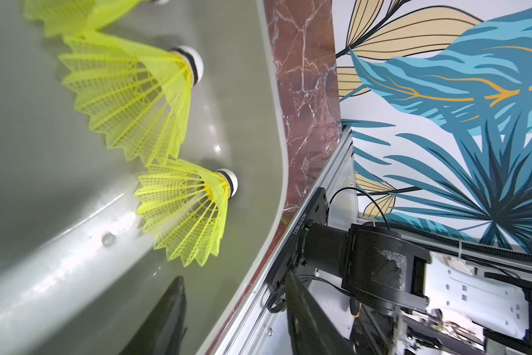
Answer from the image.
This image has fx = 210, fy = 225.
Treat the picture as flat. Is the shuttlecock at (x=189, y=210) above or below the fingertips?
above
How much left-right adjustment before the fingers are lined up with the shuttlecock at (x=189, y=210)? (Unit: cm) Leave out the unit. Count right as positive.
-3.7
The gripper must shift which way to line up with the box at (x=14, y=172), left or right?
left
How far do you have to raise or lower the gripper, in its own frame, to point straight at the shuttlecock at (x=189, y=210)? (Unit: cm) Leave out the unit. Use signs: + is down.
2.1
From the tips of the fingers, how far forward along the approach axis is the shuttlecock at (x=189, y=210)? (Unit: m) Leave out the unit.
0.075
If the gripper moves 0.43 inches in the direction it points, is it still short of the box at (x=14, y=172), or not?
yes
